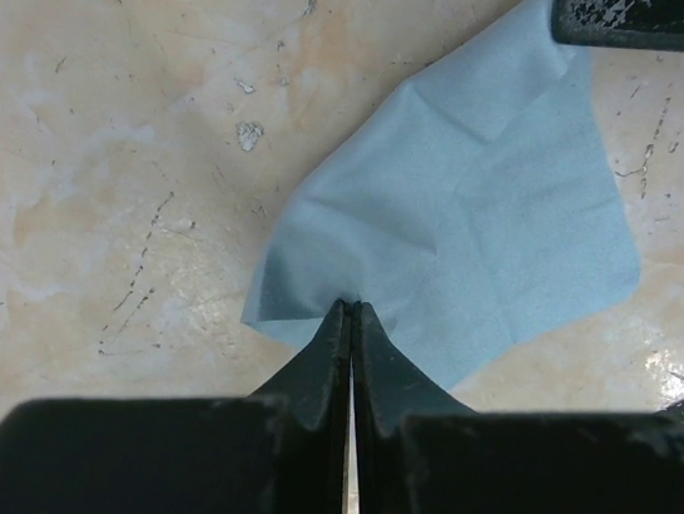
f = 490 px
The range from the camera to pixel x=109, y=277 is 172 millimeters.
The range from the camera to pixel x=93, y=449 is 33 millimeters.
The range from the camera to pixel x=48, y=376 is 184 millimeters.
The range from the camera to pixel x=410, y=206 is 157 millimeters.
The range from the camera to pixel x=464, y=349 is 177 millimeters.
